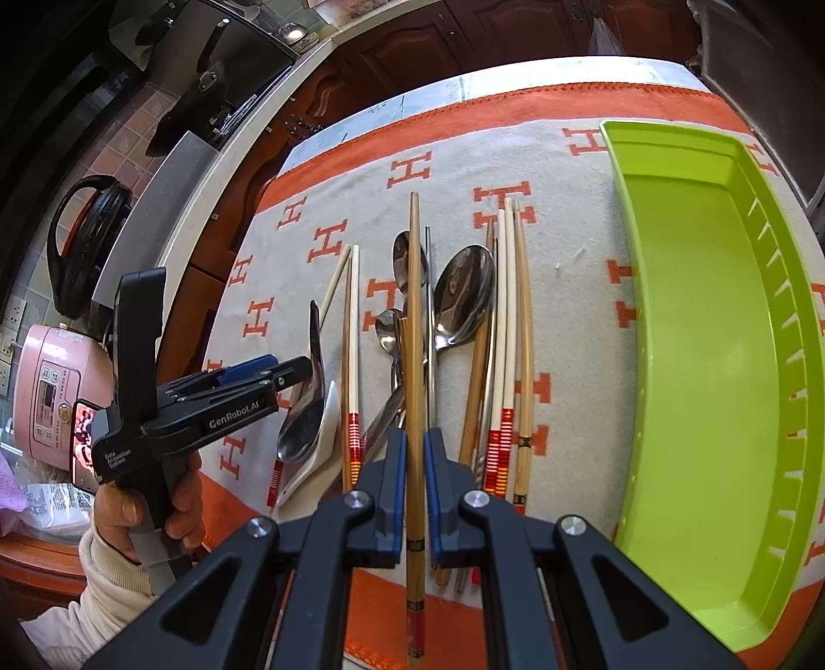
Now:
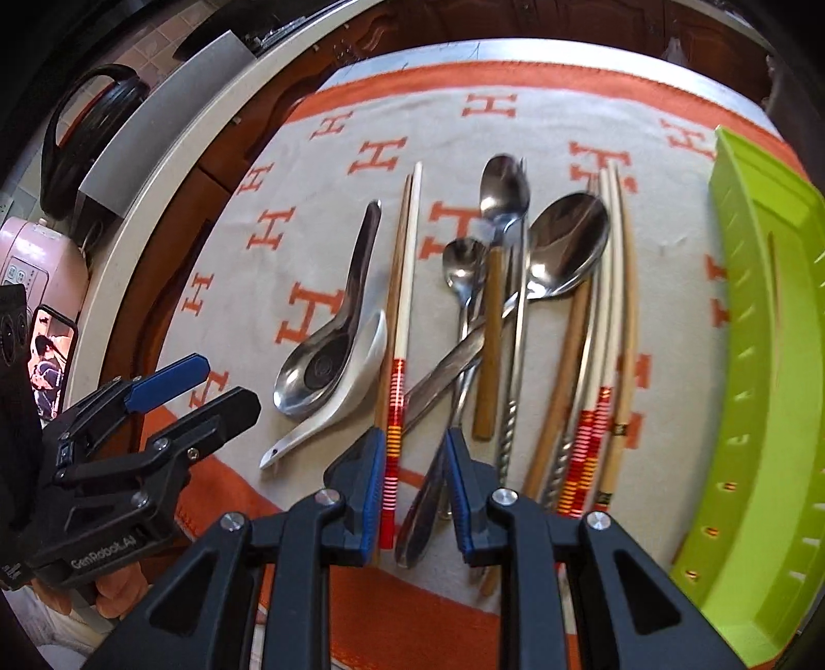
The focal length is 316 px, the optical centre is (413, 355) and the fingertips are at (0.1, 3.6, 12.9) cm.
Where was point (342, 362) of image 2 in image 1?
[320, 420]
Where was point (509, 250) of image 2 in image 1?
[419, 313]
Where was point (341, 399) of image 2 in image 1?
[318, 449]
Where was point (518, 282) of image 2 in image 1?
[428, 337]
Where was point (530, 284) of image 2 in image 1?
[436, 337]
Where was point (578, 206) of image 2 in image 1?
[465, 263]
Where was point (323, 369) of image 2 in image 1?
[309, 427]
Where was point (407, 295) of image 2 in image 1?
[354, 363]
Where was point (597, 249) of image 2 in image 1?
[481, 298]
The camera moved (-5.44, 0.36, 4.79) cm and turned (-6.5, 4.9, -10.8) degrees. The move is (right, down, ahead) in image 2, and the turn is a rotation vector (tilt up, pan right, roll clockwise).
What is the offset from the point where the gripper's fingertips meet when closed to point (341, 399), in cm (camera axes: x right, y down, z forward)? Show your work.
Same point in image 1: (318, 449)
Lens distortion: too large to triangulate
Depth ~ 15.5 cm
Right of the camera = (x - centre x) * depth / focal length = (341 - 413) * 15.5 / 316 = -3.5 cm
Down from the camera = (y - centre y) * depth / focal length = (399 - 355) * 15.5 / 316 = 2.2 cm
Offset = (right, down, depth) - fingertips = (-3.5, 2.2, 15.5) - (0.1, 3.6, 12.9) = (-3.6, -1.4, 2.6) cm
Would the fingertips close on that exact spot? no
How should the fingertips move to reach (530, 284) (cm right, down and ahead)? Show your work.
Same point in image 1: (436, 337)
Lens distortion: small
Without the rotation = (436, 337) rotated by (6.5, -4.9, 10.8) degrees = (416, 303)
Disparity in x = 416 - 530 = -114 px
Pixels from centre = 416 - 413 = 3 px
Depth = (focal length * move right - pixels from centre * move ahead) / disparity = (316 * (-5.44) - 3 * 4.79) / (-114) = (-1719.04 - 14.37) / (-114) = -1733.41 / (-114) = 15.2 cm
Right of the camera ~ 6.0 cm
Down from the camera ~ -3.7 cm
Offset = (right, down, depth) - fingertips = (6.0, -3.7, 15.2) - (0.1, 3.6, 12.9) = (5.9, -7.3, 2.3) cm
Would the fingertips close on that exact spot? no
